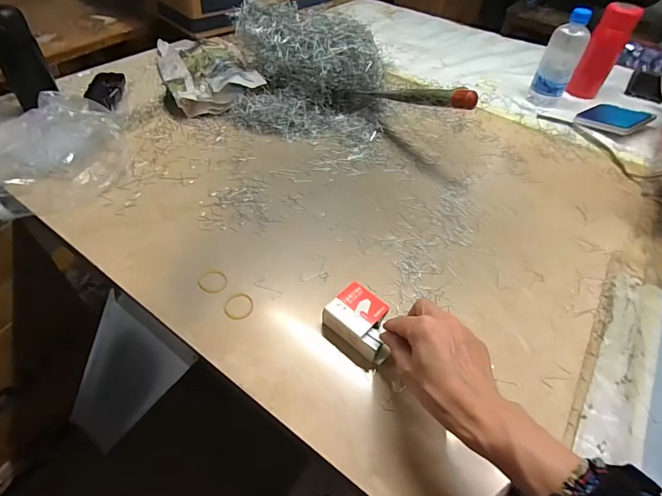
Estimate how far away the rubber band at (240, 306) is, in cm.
44.0
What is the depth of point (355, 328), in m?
0.400
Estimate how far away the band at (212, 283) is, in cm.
45.9
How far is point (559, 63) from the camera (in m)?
0.737
